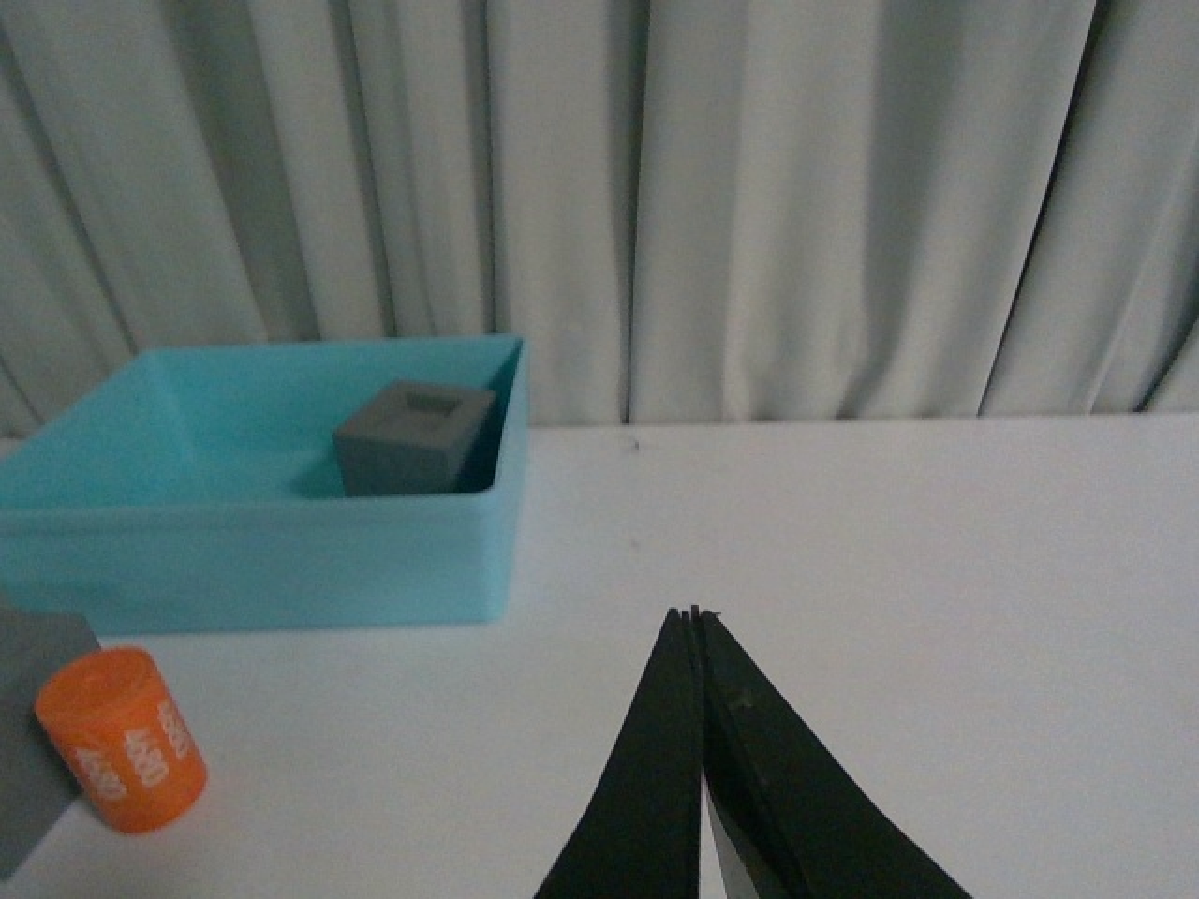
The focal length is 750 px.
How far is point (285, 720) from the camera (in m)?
0.416
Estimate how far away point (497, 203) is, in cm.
56.7
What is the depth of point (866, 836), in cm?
6.2
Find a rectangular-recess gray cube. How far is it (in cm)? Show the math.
Location: (409, 441)
Opposite edges: (334, 439), (478, 435)
Apparent size = sqrt((478 - 334)^2 + (439 - 435)^2) = 144 px
Physical size: about 9.9 cm
Depth = focal length * physical size / apparent size = 750 * 9.9 / 144 = 51.6 cm
